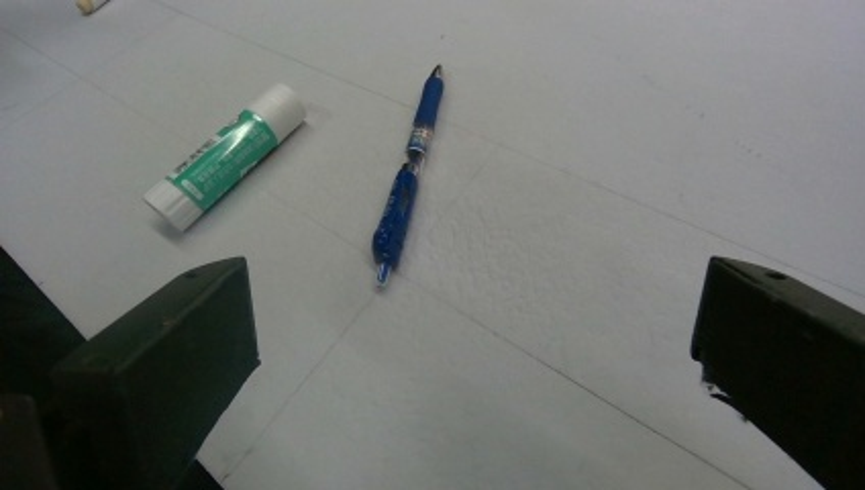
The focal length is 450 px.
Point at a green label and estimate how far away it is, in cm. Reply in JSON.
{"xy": [233, 152], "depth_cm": 23.4}
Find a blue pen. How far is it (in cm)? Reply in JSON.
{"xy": [388, 239], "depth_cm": 20.2}
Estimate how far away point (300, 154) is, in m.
0.26
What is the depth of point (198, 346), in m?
0.07
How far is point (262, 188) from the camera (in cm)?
24.5
